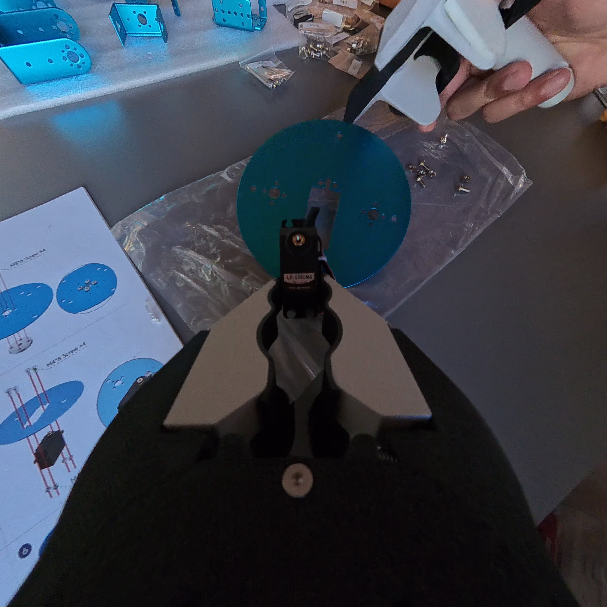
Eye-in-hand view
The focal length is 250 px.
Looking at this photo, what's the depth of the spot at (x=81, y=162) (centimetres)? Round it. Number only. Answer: 21
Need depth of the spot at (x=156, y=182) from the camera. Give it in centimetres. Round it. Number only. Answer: 20
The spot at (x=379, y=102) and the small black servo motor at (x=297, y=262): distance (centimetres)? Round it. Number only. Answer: 24
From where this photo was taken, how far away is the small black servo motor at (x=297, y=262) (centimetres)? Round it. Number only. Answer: 13
